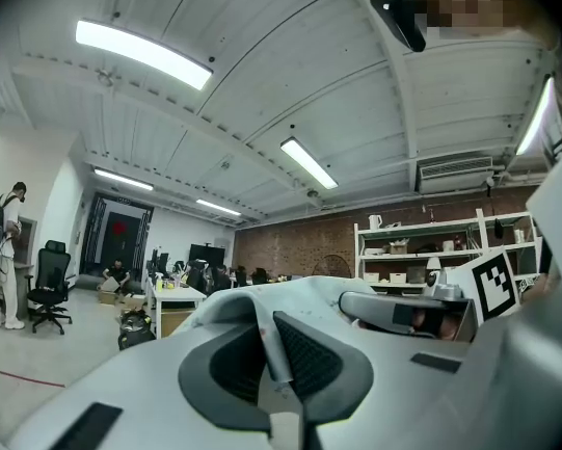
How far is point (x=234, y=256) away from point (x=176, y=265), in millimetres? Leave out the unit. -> 2363
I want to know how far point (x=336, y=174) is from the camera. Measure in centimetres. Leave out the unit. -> 293.5
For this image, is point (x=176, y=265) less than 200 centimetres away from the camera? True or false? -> false
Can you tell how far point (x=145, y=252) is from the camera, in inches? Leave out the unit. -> 146.9
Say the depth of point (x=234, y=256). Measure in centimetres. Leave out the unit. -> 587.4
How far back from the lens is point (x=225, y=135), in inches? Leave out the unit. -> 77.9
